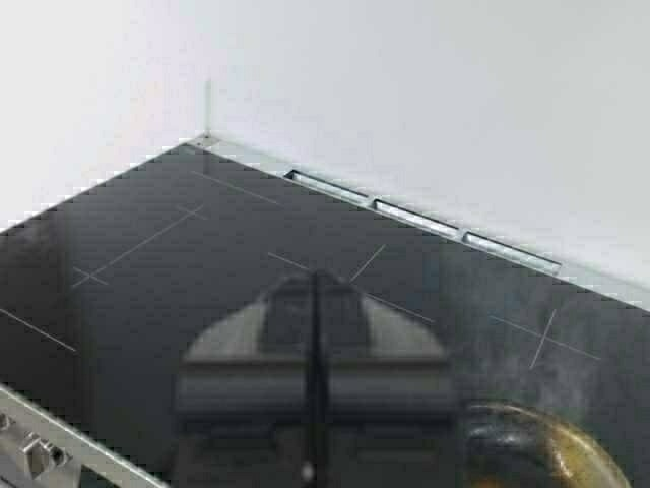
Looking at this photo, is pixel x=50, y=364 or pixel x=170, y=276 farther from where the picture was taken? pixel x=170, y=276
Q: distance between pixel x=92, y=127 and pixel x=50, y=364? 636 millimetres
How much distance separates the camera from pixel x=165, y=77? 1045 millimetres
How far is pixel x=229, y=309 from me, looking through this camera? 718 millimetres
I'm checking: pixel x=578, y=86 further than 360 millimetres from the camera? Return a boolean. true
